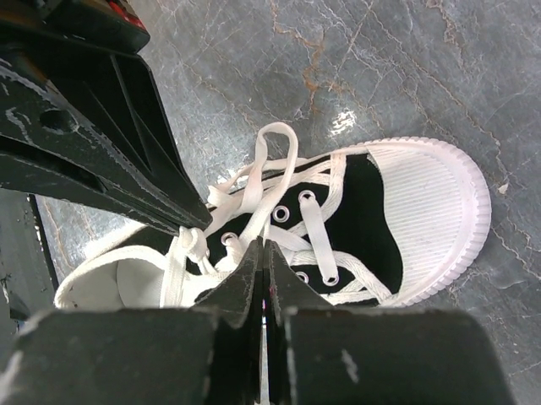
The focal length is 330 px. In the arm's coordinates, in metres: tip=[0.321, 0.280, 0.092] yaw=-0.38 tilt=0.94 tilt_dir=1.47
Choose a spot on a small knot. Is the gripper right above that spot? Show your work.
Small knot: pixel (192, 246)
Going straight down, the gripper lands at: (308, 235)
Gap right in the image ≈ -0.025 m
Gap up in the image ≈ 0.003 m
Image right, in the arm's axes = (cos(yaw), sin(yaw)) = (cos(-0.38), sin(-0.38)) = (0.929, -0.371)
Image up, in the arm's axes = (-sin(yaw), cos(yaw)) = (0.371, 0.929)
Move = gap right × image right + gap up × image up = -0.025 × (0.929, -0.371) + 0.003 × (0.371, 0.929) = (-0.022, 0.012) m
Goal = tip + move = (0.321, 0.280) + (-0.022, 0.012) = (0.299, 0.292) m
Distance to move = √((-0.022)² + 0.012²) = 0.025 m
Lined up (within 0.02 m)? 0.025 ≥ 0.02, so no
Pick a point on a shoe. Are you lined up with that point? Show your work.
Shoe: pixel (378, 223)
Going straight down, the gripper lands at: (308, 235)
Gap right in the image ≈ 0.048 m
Gap up in the image ≈ 0.010 m
Image right, in the arm's axes = (cos(yaw), sin(yaw)) = (cos(-0.38), sin(-0.38)) = (0.929, -0.371)
Image up, in the arm's axes = (-sin(yaw), cos(yaw)) = (0.371, 0.929)
Move = gap right × image right + gap up × image up = 0.048 × (0.929, -0.371) + 0.010 × (0.371, 0.929) = (0.048, -0.009) m
Goal = tip + move = (0.321, 0.280) + (0.048, -0.009) = (0.369, 0.271) m
Distance to move = √(0.048² + (-0.009)²) = 0.049 m
Lined up (within 0.02 m)? 0.049 ≥ 0.02, so no
